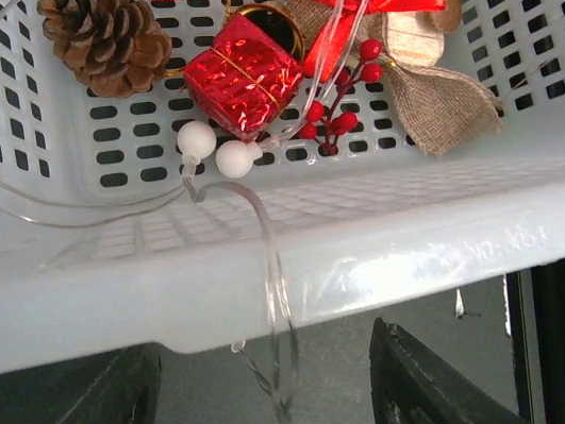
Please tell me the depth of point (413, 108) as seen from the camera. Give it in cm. ~20 cm
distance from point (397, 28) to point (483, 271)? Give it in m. ~0.14 m
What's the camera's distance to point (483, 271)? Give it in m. ~0.09 m
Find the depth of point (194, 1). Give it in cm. ~18 cm
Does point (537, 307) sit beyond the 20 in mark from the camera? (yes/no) no
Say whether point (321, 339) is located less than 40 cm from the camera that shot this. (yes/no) yes
